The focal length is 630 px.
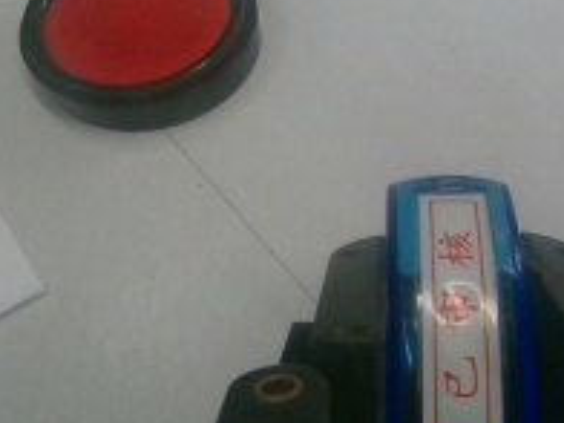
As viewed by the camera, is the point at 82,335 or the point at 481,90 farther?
the point at 481,90

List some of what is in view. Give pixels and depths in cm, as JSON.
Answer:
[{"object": "blue stamp", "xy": [458, 340], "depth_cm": 8.0}]

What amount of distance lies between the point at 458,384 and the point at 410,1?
6.42 inches

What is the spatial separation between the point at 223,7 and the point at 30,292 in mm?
98

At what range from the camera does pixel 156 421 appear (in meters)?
0.15

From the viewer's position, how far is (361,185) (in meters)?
0.18

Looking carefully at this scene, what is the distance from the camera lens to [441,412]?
7.7 cm

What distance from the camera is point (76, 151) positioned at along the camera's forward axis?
0.19m

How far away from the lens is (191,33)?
0.20 meters

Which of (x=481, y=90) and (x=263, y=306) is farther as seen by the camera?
(x=481, y=90)

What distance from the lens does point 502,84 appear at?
0.19 metres

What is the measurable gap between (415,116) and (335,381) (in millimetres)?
126

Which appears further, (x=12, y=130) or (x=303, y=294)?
(x=12, y=130)

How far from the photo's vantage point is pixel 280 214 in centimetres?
17.5

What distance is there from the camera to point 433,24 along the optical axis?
0.670 feet

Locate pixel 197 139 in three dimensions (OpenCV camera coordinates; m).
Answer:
(-0.023, -0.021, 0.191)

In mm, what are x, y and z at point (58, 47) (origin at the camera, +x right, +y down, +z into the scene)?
(-63, -47, 198)

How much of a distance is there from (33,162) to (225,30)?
6.7 centimetres
